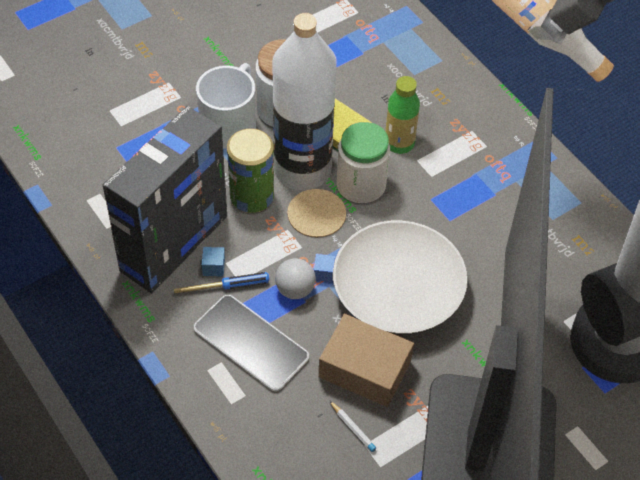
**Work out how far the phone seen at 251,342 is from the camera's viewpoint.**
1.7 metres.

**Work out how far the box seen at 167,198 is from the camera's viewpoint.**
1.7 metres.

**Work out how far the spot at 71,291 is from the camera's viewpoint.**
2.8 metres.

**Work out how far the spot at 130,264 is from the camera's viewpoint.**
1.8 metres.

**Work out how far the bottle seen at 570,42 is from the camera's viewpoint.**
1.6 metres.

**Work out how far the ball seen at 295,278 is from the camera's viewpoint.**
1.7 metres.

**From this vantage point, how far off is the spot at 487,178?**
1.9 metres.

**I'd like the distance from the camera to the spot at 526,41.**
3.2 metres.

